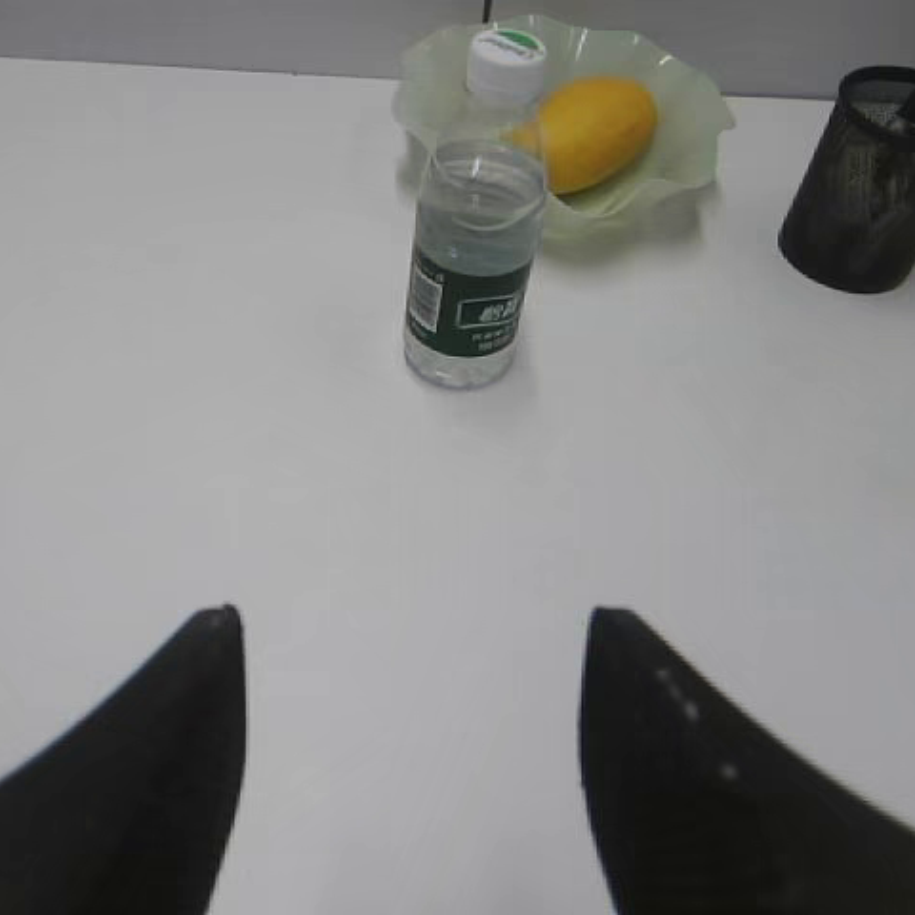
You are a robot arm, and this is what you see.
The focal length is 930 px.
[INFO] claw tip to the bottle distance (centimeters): 32
